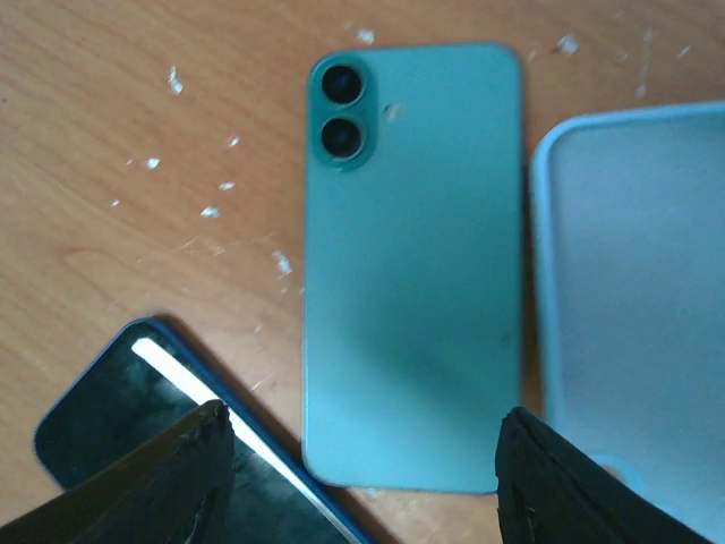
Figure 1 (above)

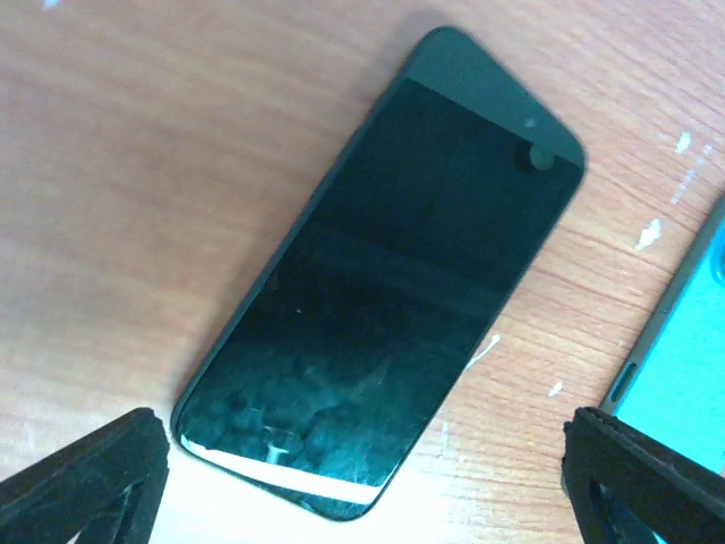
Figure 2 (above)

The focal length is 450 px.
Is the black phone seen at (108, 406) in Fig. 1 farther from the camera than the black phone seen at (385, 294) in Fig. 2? Yes
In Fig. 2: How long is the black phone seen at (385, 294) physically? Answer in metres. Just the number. 0.150
